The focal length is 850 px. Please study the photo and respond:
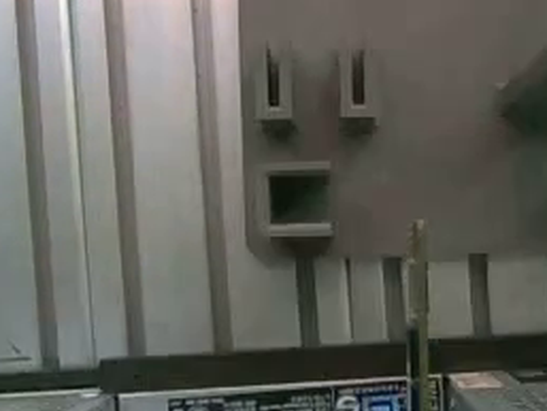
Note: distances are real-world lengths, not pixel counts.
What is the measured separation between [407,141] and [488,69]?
4.9cm

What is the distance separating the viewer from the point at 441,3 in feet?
1.25

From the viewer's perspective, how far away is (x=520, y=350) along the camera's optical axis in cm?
36.0

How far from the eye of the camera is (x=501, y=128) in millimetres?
377

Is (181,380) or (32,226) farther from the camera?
(32,226)

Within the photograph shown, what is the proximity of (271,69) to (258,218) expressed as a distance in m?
0.07

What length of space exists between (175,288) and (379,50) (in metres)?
0.14

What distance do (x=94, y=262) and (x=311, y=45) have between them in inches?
5.46

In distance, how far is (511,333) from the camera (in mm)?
366

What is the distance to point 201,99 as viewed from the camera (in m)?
0.39

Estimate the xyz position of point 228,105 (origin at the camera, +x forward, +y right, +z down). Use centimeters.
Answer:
(39.2, -1.9, -4.5)

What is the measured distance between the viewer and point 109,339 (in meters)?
0.39

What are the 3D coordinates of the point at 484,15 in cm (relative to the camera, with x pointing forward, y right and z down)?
(38.0, 9.5, -8.6)

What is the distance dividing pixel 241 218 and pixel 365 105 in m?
0.08

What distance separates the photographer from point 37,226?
397 millimetres

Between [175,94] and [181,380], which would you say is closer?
[181,380]

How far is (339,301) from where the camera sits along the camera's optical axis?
1.262 feet

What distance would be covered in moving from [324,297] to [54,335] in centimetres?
12.4

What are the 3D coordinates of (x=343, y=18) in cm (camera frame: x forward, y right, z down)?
(38.5, 3.2, -8.4)

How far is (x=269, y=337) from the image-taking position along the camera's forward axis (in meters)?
0.39
